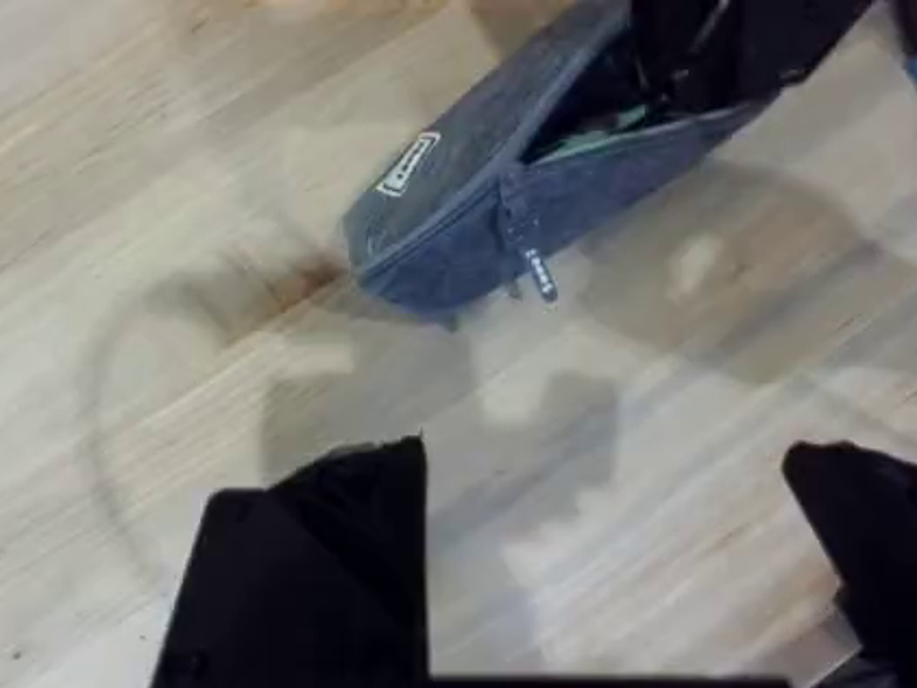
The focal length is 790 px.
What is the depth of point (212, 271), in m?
0.42
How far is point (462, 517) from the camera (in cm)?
44.4
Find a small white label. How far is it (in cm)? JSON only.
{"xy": [395, 183], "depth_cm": 38.7}
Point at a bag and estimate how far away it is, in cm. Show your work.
Pixel: (613, 101)
Opposite edges: (527, 45), (655, 188)
Size in pixels = sqrt((655 - 527)^2 + (188 - 45)^2) = 192 px
True size ≈ 8.9 cm
Distance = focal length * true size / size in pixels = 790 * 8.9 / 192 = 36.6 cm
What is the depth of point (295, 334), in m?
0.42
